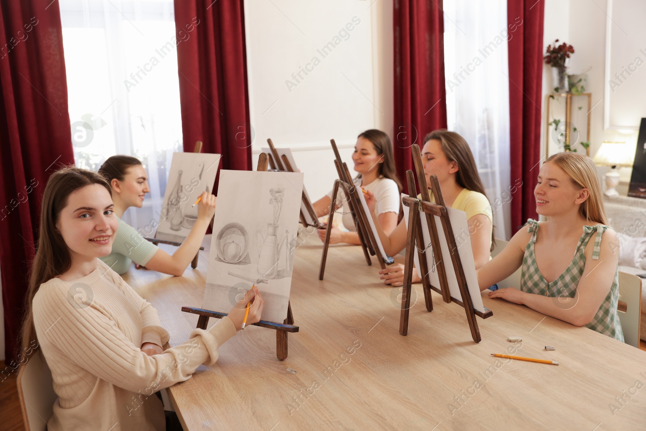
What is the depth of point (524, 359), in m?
1.344
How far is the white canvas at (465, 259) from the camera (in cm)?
145.6
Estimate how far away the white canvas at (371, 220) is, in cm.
208.2
